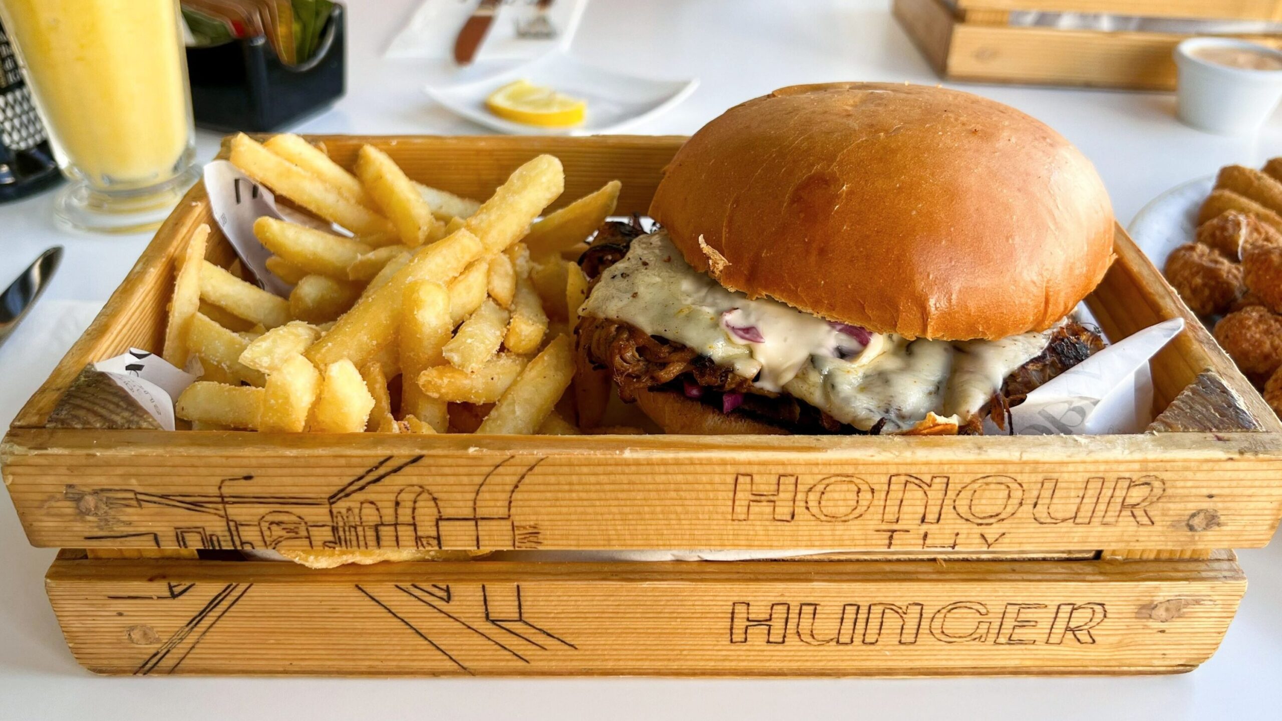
quick check: the surface at (706, 533) or the pile of french fries at (390, 304) closer to cam? Answer in a sentence.
Comparing the surface at (706, 533) and the pile of french fries at (390, 304), the smaller distance from the camera belongs to the surface at (706, 533).
distance camera the french fry at (390, 299)
A rough figure will do. Answer in a sentence.
Along the camera's viewing axis, the french fry at (390, 299) is 11 inches out.
From the viewpoint of this shot, is the surface at (155, 319) under 20 inches away?
Yes.
What's the depth to the melted cheese at (805, 343)? A rough figure will do. Answer in a sentence.
The melted cheese at (805, 343) appears at a camera distance of 11 inches.
Which is farther out, the surface at (181, 451) or the surface at (911, 362)? Answer in a sentence.
Between the surface at (181, 451) and the surface at (911, 362), the one lying at greater depth is the surface at (911, 362).
Determine whether the burger at (853, 268) is located at a distance greater than 4.6 inches from the camera.
Yes.
